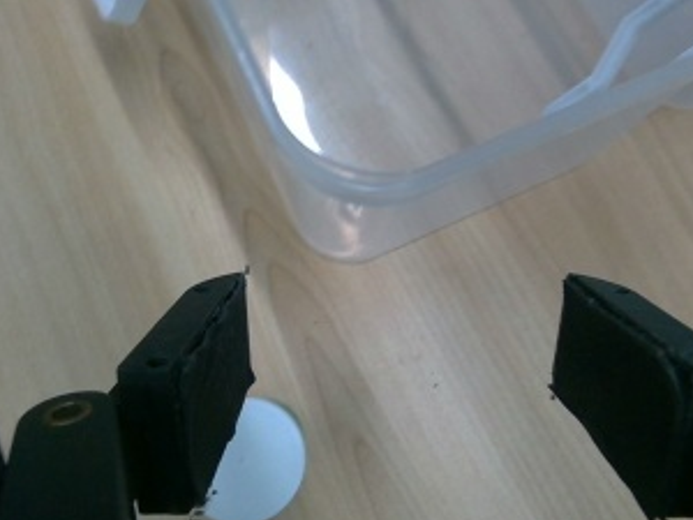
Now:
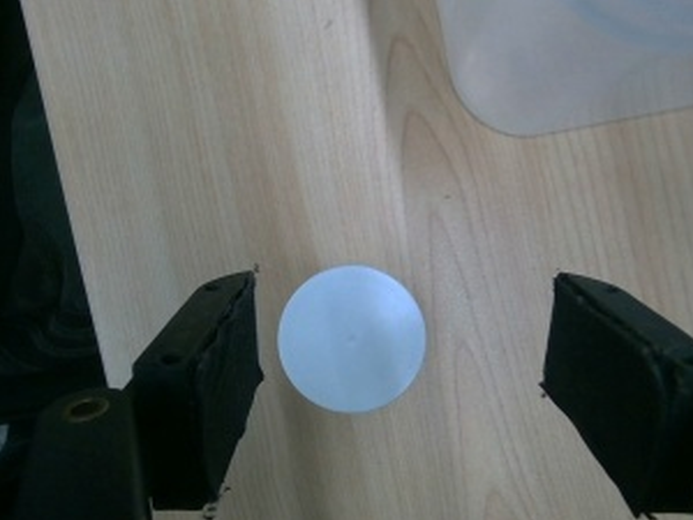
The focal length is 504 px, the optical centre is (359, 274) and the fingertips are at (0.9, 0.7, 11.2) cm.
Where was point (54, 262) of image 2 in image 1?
out of view
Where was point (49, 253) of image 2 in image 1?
out of view
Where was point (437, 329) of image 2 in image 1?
[336, 433]
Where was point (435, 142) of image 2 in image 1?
[295, 282]
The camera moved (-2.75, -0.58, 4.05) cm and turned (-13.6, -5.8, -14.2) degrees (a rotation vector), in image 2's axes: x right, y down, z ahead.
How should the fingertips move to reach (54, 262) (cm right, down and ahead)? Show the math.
Match in image 1: out of view, so can't triangulate
Estimated depth ≈ 28.2 cm
Right of the camera = (x - centre x) * depth / focal length = (54 - 359) * 28.2 / 504 = -17.1 cm
Down from the camera = (y - centre y) * depth / focal length = (262 - 274) * 28.2 / 504 = -0.7 cm
From the fingertips = (right, down, depth) - fingertips = (-17.1, -0.7, 28.2) - (0.9, 0.7, 11.2) = (-18.0, -1.4, 17.0) cm
Between the fingers? no
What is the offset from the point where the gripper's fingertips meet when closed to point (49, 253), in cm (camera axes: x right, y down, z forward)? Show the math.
Match in image 1: out of view, so can't triangulate
Estimated depth ≈ 27.9 cm
Right of the camera = (x - centre x) * depth / focal length = (49 - 359) * 27.9 / 504 = -17.2 cm
Down from the camera = (y - centre y) * depth / focal length = (253 - 274) * 27.9 / 504 = -1.2 cm
From the fingertips = (right, down, depth) - fingertips = (-17.2, -1.2, 27.9) - (0.9, 0.7, 11.2) = (-18.1, -1.9, 16.7) cm
Between the fingers? no
